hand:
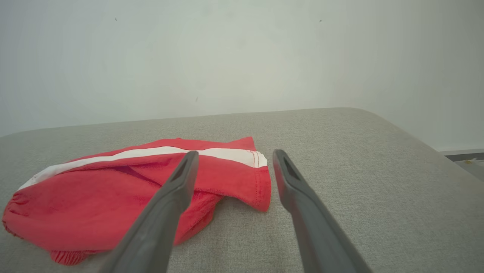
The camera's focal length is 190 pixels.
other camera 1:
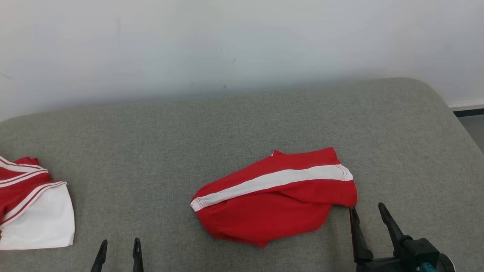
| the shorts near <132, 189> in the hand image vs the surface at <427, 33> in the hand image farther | the surface at <427, 33> in the hand image |
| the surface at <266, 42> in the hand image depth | 54.5 cm |
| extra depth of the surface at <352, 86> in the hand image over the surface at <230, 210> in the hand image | 40.0 cm |
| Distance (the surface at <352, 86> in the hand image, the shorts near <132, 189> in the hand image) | 68.8 cm |
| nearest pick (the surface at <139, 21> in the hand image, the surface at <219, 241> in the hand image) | the surface at <219, 241> in the hand image |
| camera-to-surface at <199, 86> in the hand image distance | 60.4 cm |
